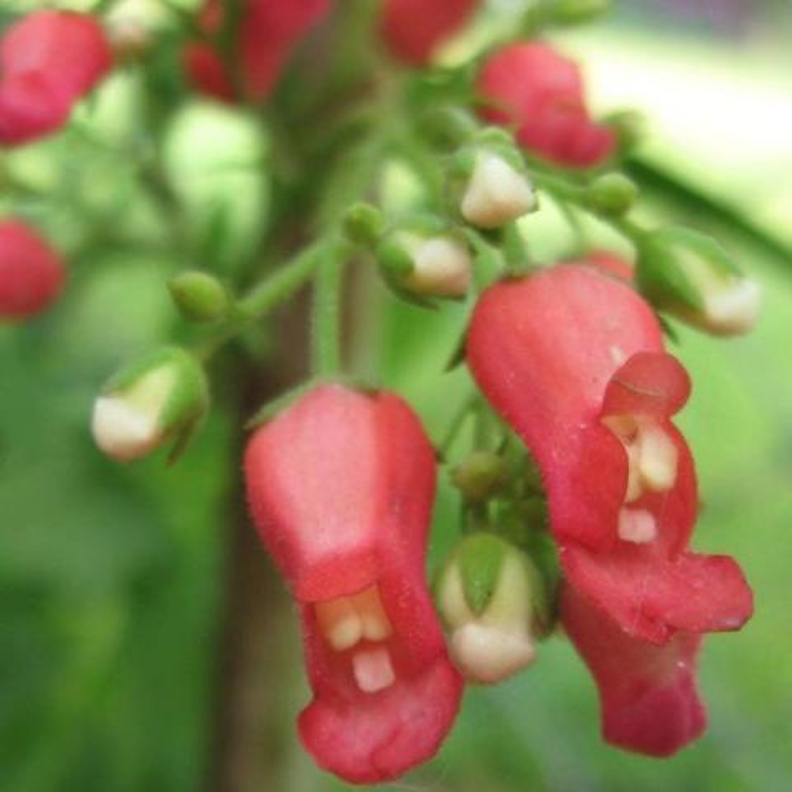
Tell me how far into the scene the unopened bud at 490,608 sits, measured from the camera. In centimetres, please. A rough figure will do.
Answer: Around 12 centimetres.
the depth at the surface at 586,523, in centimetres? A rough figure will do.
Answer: Around 12 centimetres.
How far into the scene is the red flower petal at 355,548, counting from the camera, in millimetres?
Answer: Around 119 millimetres.
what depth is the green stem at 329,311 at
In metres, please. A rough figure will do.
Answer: Around 0.12 metres.
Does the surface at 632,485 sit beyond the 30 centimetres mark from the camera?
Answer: No.
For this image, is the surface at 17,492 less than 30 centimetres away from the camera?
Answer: Yes.
